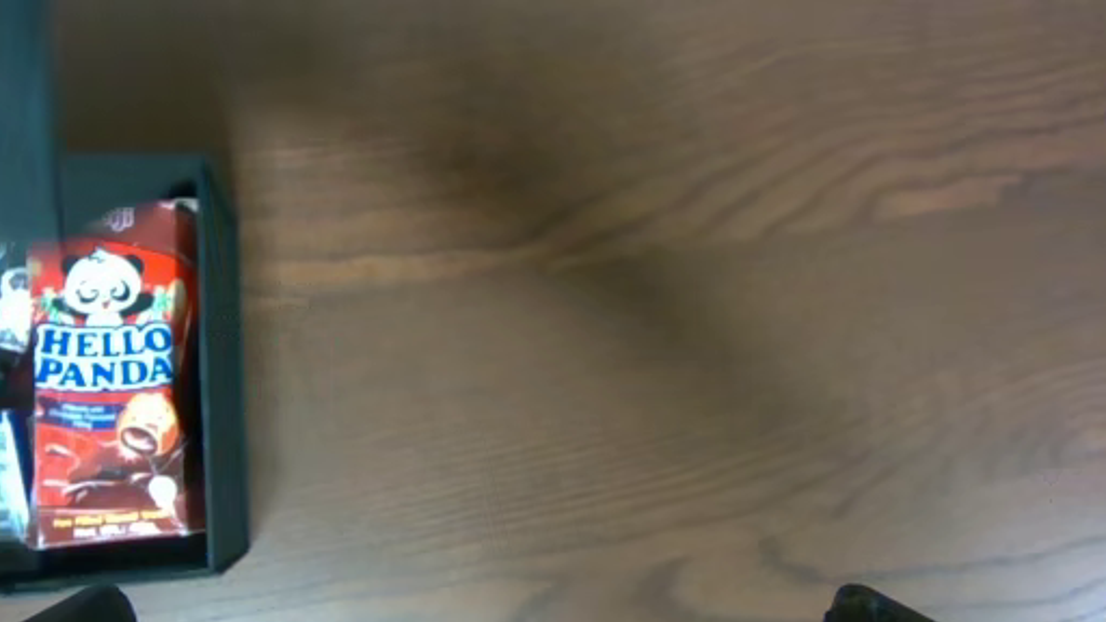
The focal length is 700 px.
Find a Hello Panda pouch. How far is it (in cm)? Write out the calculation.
Pixel: (109, 279)
Edges: (108, 214), (118, 540)
Apparent size = sqrt((118 - 108)^2 + (540 - 214)^2) = 326 px
Physical size: about 14.2 cm
Distance from the camera = focal length * physical size / apparent size = 700 * 14.2 / 326 = 30.5 cm
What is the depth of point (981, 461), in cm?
44.3
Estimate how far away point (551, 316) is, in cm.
40.9
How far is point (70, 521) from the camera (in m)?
0.29
